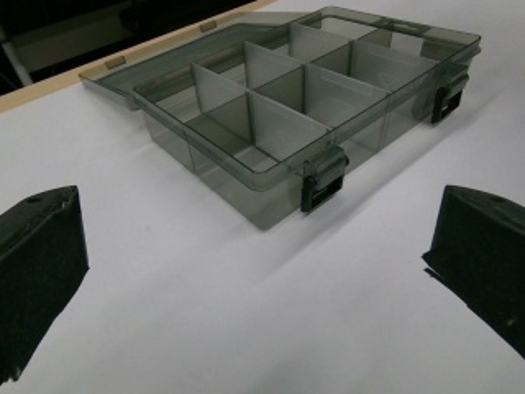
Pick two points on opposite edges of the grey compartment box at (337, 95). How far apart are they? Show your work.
True span ≈ 21.0 cm
Endpoints: (169, 153), (478, 47)
Apparent span = √((478 - 169)² + (153 - 47)²) = 327 px
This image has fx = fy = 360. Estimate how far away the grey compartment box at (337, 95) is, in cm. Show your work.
Depth = focal length × true span / apparent span = 360 × 21.0 / 327 = 23.1 cm
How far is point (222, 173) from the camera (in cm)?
19.3
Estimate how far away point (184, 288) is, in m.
0.169
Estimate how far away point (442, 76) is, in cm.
21.6
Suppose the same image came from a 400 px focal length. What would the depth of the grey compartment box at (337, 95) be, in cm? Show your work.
Depth = focal length × true span / apparent span = 400 × 21.0 / 327 = 25.7 cm
